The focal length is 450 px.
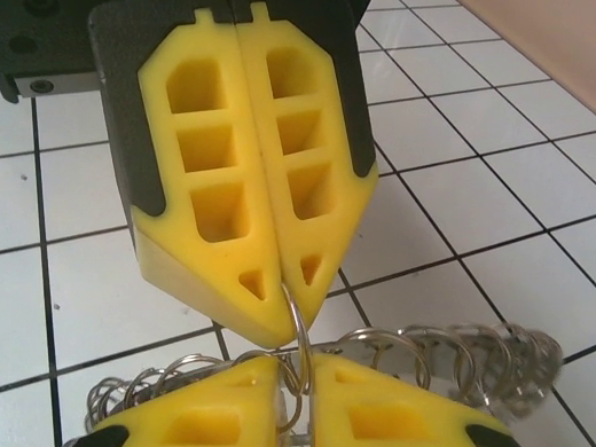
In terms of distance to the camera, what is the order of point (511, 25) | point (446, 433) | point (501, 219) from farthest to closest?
1. point (511, 25)
2. point (501, 219)
3. point (446, 433)

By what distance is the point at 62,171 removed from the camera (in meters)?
0.362

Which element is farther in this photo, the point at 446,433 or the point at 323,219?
the point at 323,219

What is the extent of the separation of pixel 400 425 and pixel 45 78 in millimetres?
114

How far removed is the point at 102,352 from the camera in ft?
0.907

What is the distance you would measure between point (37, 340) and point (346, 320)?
0.199 metres

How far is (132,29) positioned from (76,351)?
0.250 m

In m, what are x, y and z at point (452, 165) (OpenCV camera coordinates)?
(0.150, -0.056, 0.442)

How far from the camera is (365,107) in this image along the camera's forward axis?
0.316ft

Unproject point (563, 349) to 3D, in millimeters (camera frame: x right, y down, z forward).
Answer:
(190, 90, 329)

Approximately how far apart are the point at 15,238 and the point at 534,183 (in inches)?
17.84

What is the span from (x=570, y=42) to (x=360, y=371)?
2.199 feet

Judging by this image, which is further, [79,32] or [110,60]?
[79,32]

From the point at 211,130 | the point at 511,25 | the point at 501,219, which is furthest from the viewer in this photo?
the point at 511,25

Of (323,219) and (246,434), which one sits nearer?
(246,434)

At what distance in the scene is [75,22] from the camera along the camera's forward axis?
99mm

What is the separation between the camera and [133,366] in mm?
274

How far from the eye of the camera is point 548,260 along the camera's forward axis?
15.02 inches

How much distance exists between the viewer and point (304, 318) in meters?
0.089

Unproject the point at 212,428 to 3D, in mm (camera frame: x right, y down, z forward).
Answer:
(-14, 33, 73)

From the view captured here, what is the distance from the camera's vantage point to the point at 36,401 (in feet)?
0.831

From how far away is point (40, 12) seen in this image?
3.68 inches

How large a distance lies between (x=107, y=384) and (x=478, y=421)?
25.0 centimetres
